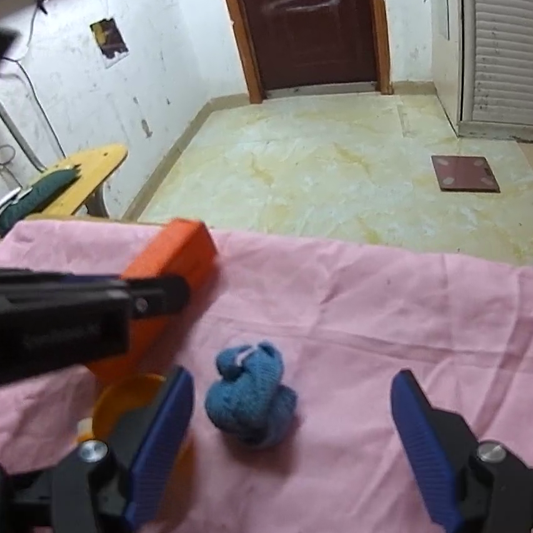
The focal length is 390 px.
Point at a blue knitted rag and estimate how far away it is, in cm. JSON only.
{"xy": [248, 405], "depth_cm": 12.9}
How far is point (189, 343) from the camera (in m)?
0.180
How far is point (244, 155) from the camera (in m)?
1.867
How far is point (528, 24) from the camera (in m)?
1.169
